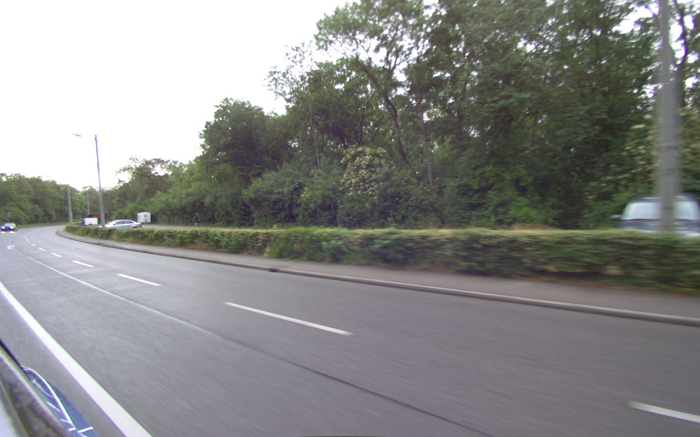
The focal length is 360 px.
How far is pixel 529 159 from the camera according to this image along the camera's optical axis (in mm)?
21825

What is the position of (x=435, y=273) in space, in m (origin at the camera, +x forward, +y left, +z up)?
(8.82, -2.21, -1.32)

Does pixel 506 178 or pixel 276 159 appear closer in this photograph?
pixel 506 178

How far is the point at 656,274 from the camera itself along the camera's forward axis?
20.7ft

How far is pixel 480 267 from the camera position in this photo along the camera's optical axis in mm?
8124

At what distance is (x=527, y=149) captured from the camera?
22077 mm

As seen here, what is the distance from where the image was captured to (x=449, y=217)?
890 inches

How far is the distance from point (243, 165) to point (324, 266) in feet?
121

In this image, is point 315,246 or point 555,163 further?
point 555,163

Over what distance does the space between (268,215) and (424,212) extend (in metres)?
16.9

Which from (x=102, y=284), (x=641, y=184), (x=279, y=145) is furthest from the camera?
(x=279, y=145)

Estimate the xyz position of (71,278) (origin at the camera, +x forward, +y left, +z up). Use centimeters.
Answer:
(1001, 752, -165)

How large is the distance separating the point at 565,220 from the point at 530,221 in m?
8.72

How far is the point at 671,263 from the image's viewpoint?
630cm

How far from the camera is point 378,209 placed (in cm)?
2556

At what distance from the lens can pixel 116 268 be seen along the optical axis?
40.1 ft

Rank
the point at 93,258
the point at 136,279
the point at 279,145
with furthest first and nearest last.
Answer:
the point at 279,145
the point at 93,258
the point at 136,279

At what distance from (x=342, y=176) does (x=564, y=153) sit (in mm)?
16369

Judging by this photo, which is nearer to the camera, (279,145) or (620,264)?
(620,264)

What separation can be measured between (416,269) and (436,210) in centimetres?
1563

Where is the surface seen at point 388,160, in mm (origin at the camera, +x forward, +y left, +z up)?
(27479, -3342, 4161)

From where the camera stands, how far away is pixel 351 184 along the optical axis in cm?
2834

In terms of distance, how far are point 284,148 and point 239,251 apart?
34072 millimetres
